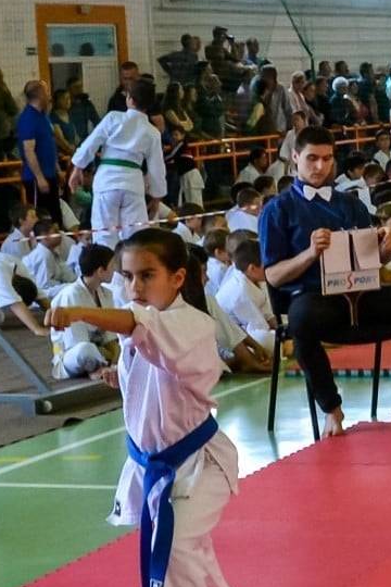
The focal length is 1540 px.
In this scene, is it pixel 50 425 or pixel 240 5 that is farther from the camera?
pixel 240 5

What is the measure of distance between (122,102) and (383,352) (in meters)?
5.49

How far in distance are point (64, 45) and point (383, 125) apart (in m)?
4.26

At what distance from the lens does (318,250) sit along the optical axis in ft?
22.0

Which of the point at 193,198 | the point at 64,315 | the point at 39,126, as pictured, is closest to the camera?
the point at 64,315

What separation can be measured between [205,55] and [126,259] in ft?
45.4

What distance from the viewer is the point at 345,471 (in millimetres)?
6157

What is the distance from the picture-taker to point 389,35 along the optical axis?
77.2 ft

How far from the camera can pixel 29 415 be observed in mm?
8213

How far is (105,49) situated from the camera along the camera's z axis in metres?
17.2

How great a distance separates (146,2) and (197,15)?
112cm

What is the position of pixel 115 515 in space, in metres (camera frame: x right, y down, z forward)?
(-0.21, 0.60, 4.14)

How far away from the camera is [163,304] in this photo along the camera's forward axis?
3.86 meters

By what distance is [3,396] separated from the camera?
840 cm

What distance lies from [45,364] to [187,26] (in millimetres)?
9399

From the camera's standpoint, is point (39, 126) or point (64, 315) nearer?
point (64, 315)

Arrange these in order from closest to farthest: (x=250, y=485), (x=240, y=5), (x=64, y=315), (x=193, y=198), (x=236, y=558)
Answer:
1. (x=64, y=315)
2. (x=236, y=558)
3. (x=250, y=485)
4. (x=193, y=198)
5. (x=240, y=5)

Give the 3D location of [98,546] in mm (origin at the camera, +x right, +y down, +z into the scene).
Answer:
(-349, 907, 5520)

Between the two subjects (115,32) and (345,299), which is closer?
(345,299)

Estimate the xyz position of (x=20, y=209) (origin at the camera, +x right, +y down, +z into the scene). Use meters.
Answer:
(-1.36, -0.65, 11.99)

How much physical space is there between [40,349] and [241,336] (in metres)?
1.68

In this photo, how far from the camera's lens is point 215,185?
16.2 metres

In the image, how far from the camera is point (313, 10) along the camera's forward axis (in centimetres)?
2130
